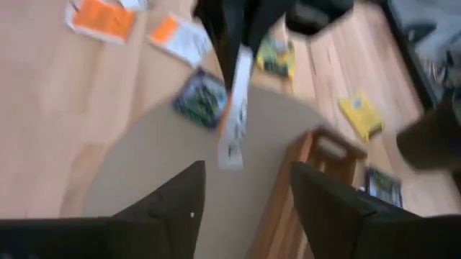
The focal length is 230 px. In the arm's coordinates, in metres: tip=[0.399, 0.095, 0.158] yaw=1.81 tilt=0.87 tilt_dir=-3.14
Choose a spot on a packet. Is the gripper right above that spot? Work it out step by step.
Packet: at (234, 123)
Where the gripper would land: (196, 216)
Error right in the image ≈ -0.009 m (measured parallel to the ground, though from here the point appears right of the landing spot)
Error up in the image ≈ 0.022 m
Image right, in the arm's axes = (cos(yaw), sin(yaw)) = (cos(1.81), sin(1.81)) = (-0.237, 0.972)
Image up, in the arm's axes = (-sin(yaw), cos(yaw)) = (-0.972, -0.237)
Move = error right · image right + error up · image up = -0.009 · (-0.237, 0.972) + 0.022 · (-0.972, -0.237) = (-0.019, -0.014) m
New position = tip + move = (0.399, 0.095) + (-0.019, -0.014) = (0.380, 0.081) m
Length of the move = √((-0.019)² + (-0.014)²) = 0.024 m
Lined up (within 0.02 m)? 0.024 ≥ 0.02, so no
